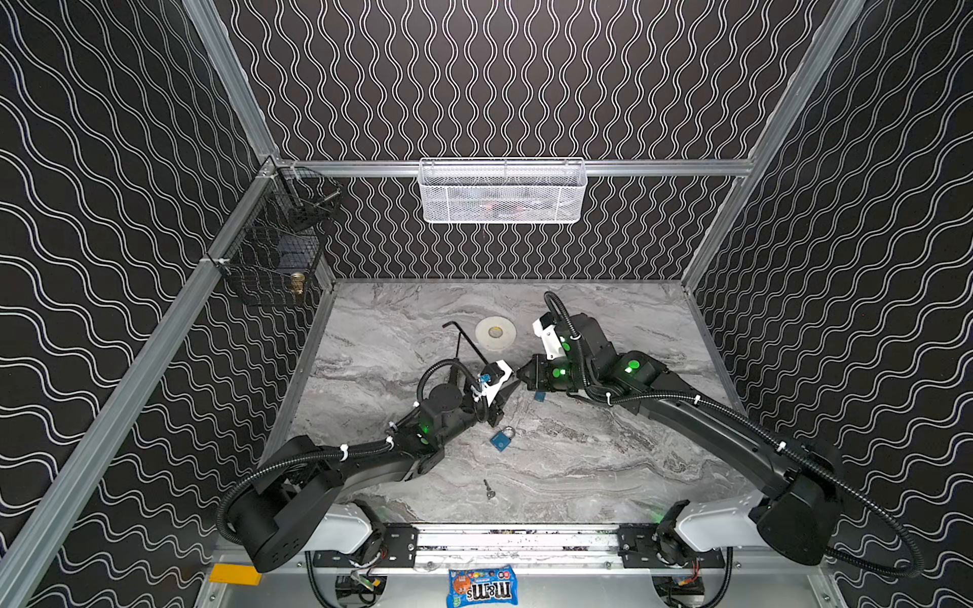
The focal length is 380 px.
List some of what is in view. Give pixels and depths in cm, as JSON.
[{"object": "white wire basket", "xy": [521, 192], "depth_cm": 61.7}, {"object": "large blue padlock", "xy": [502, 439], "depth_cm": 88.9}, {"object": "brass padlock in basket", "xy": [297, 277], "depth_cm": 82.5}, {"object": "black wire basket", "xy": [273, 258], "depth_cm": 95.2}, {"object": "white tape roll", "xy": [496, 334], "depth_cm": 108.8}, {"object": "aluminium base rail", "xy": [440, 547], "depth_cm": 76.8}]
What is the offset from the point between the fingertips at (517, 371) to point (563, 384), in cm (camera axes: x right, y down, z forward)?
7.0, 0.7, -12.0
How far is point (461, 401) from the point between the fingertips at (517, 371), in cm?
17.3
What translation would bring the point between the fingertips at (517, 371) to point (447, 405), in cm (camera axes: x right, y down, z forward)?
-12.6, 3.9, -14.1
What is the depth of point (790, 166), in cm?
84.4
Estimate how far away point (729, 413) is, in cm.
46.8
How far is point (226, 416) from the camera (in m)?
0.789
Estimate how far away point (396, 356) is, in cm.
104.4
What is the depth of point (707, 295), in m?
1.172
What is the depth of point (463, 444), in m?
0.895
